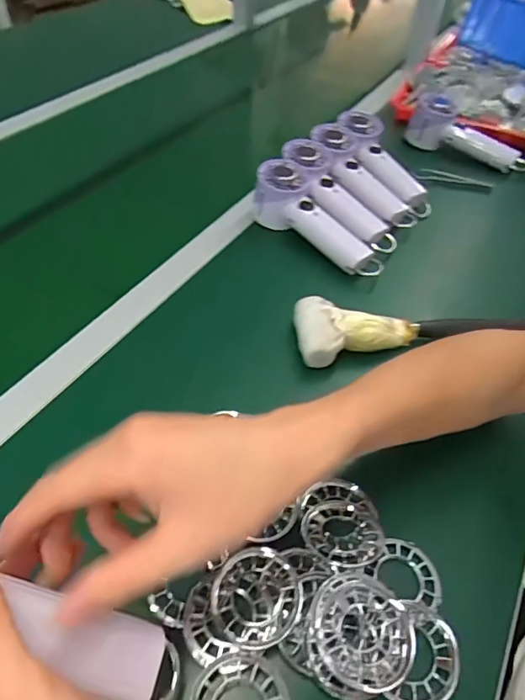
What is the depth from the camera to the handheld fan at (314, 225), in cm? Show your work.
Edge pixels: (267, 161), (366, 275)
Real span across the view ~ 18.1 cm
Apparent span = sqrt((366 - 267)**2 + (275 - 161)**2) = 151 px
Focal length ~ 480 px
Distance = focal length * real span / apparent span = 480 * 18.1 / 151 = 57.5 cm
